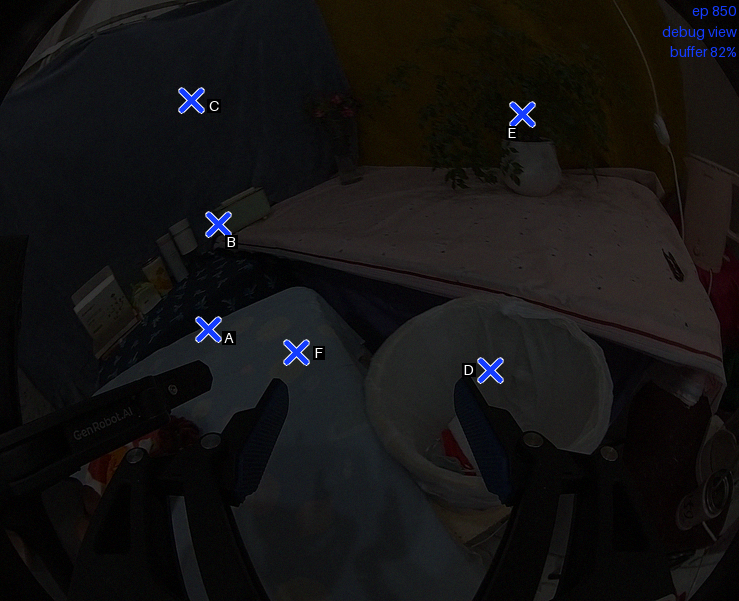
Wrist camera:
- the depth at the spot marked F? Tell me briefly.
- It's about 385mm away.
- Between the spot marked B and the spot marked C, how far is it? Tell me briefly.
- roughly 540mm
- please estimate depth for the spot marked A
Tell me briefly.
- The spot marked A sits about 497mm away.
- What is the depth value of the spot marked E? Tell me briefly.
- Around 525mm.
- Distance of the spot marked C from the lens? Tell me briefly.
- Somewhere near 689mm.
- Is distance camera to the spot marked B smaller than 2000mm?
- Yes.
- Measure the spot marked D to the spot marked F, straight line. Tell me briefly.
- Looks like 285mm.
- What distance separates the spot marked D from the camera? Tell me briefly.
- The depth is 400mm.
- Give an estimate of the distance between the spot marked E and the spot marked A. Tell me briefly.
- It comes to 883mm.
